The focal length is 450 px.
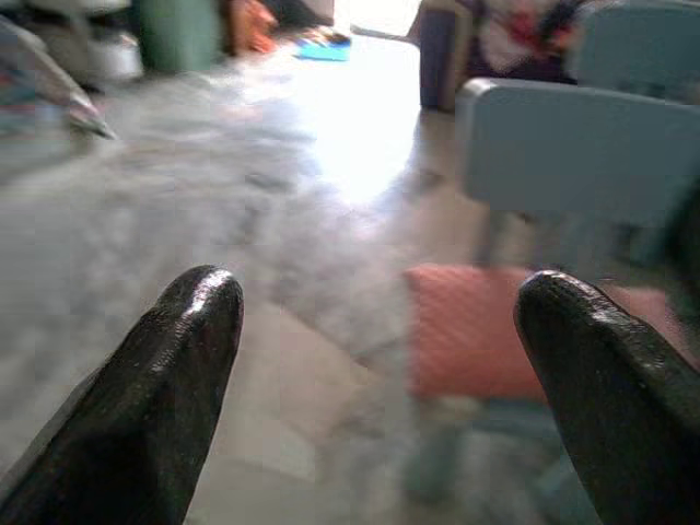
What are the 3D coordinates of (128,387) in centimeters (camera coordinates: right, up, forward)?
(-3.2, -1.7, 6.2)

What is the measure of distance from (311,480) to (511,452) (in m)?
0.416

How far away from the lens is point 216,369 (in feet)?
0.279

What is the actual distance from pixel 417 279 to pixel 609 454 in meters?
0.707

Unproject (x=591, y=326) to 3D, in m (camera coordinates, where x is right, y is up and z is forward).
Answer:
(0.042, -0.011, 0.079)

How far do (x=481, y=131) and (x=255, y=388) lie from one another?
71.0 centimetres

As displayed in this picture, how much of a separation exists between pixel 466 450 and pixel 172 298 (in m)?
0.961

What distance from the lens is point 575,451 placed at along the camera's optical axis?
8.0cm

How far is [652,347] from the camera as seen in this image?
70mm

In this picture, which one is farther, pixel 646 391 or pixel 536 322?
pixel 536 322

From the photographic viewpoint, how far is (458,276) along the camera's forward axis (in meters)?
0.771

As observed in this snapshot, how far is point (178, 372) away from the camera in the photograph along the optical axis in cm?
6.8

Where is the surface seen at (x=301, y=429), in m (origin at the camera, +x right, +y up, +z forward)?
(-0.112, -0.350, 0.935)

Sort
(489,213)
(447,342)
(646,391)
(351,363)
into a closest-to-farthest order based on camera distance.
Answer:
(646,391) < (447,342) < (489,213) < (351,363)

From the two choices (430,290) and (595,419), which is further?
(430,290)

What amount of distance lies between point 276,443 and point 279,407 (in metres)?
0.079

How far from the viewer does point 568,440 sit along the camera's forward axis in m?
0.082

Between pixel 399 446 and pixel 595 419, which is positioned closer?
pixel 595 419

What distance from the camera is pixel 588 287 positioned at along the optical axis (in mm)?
91

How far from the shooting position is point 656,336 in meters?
0.073

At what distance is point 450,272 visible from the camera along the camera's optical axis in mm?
777

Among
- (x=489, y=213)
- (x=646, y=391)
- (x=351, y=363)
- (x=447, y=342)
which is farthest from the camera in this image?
(x=351, y=363)

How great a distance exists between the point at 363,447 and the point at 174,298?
2.993 ft
